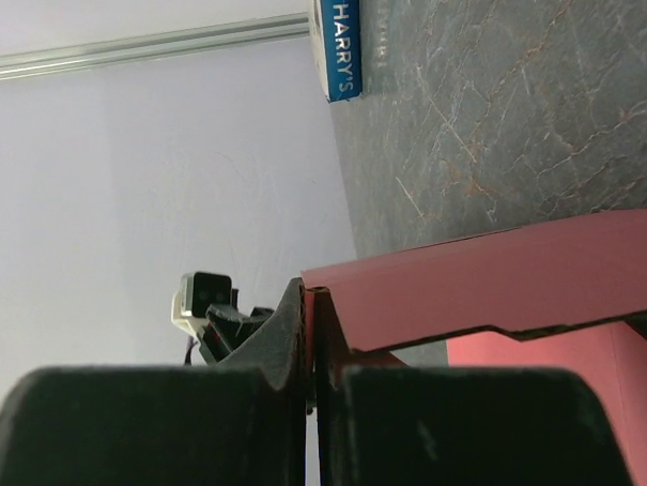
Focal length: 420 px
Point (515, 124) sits 14.3 cm from the camera.
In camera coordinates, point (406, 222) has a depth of 31.2 cm.
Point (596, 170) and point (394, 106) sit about 19.9 cm from each other.
